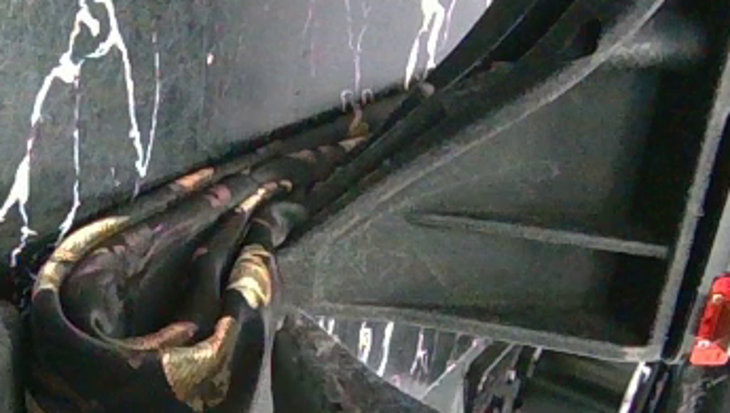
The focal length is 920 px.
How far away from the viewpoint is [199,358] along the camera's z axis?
0.129 metres

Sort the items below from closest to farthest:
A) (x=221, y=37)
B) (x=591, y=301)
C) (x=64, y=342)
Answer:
1. (x=64, y=342)
2. (x=221, y=37)
3. (x=591, y=301)

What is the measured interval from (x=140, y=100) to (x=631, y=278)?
4.10 inches

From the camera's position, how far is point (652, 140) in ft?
0.622

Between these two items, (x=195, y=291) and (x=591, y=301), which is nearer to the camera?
(x=195, y=291)

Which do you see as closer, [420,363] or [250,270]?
[250,270]

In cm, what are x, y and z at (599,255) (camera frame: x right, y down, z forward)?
(4.5, 1.0, 19.8)

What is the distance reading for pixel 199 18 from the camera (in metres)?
0.168

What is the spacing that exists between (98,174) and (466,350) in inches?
13.34

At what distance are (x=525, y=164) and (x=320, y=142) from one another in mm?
56

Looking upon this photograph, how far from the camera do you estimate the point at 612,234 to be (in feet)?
0.632

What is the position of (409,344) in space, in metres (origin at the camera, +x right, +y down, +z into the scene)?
(0.016, 0.055, 0.379)

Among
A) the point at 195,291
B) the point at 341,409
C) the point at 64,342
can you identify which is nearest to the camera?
the point at 341,409

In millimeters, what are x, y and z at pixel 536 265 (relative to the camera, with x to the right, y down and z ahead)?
(33, 12, 197)

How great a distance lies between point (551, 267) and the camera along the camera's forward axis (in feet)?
0.648

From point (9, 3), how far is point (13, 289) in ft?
0.154

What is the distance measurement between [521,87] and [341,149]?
57 mm

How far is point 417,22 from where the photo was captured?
0.271m

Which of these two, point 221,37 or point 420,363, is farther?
point 420,363

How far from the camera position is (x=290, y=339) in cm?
13.1

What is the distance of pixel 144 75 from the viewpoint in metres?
0.158

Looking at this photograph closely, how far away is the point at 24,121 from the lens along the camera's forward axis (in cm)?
13.2

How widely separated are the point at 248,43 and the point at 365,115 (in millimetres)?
66
